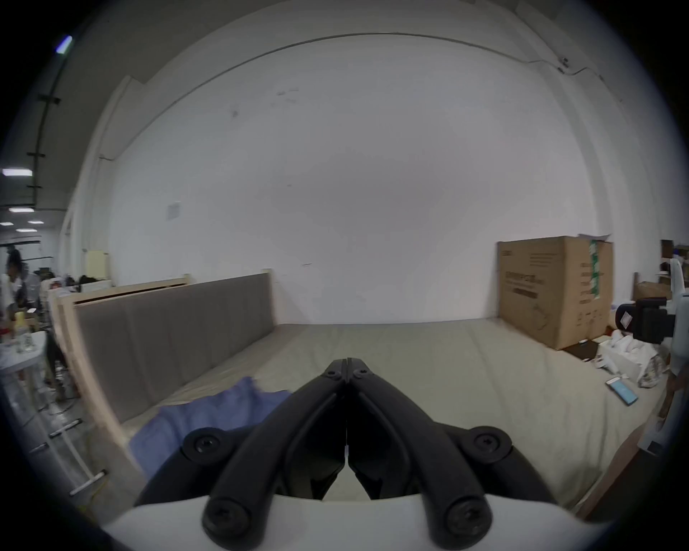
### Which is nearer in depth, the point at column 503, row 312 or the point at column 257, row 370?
The point at column 257, row 370.

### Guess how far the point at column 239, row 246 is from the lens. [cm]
135.4cm.

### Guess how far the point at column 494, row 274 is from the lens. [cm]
111.4cm.

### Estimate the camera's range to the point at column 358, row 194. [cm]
120.6cm.

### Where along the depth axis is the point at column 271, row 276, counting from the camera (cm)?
134.1cm.

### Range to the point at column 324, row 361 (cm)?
79.9cm.

